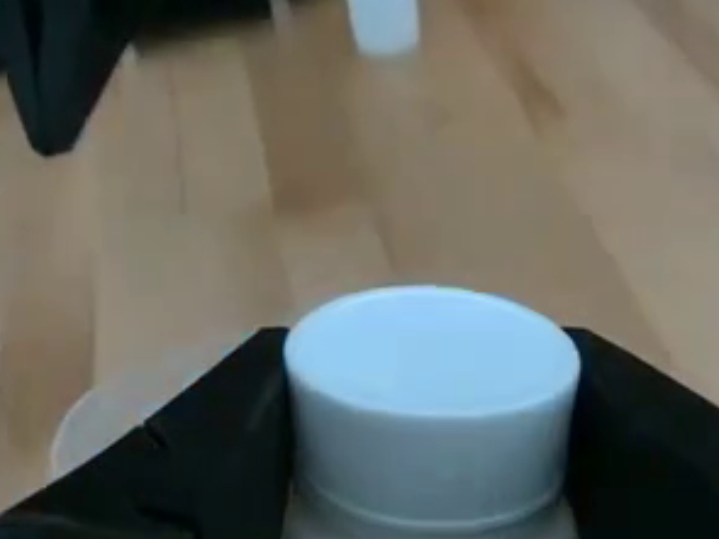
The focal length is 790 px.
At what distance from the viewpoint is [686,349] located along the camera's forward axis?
32.0 centimetres

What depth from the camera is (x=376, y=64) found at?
470mm

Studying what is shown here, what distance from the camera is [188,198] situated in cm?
41.6

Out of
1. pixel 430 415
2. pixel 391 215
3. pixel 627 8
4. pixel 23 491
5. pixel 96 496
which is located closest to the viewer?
pixel 96 496

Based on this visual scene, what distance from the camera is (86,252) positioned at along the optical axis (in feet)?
1.315

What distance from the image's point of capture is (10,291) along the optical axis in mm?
392

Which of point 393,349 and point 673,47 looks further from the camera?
point 673,47

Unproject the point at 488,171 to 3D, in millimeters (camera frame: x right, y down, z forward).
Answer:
(65, -49, 398)

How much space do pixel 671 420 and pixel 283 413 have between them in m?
0.043

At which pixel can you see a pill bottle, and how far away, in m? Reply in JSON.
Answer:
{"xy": [430, 430], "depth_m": 0.086}

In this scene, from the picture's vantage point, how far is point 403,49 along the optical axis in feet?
1.555

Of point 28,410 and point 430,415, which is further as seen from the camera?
point 28,410

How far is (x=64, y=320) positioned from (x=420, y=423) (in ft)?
1.062

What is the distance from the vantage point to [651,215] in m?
0.365

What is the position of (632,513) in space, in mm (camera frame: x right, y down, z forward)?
(27, 24, 81)

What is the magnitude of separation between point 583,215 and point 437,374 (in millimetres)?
296

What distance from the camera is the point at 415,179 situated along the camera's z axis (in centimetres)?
40.2

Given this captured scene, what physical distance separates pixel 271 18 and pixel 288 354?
1.512ft
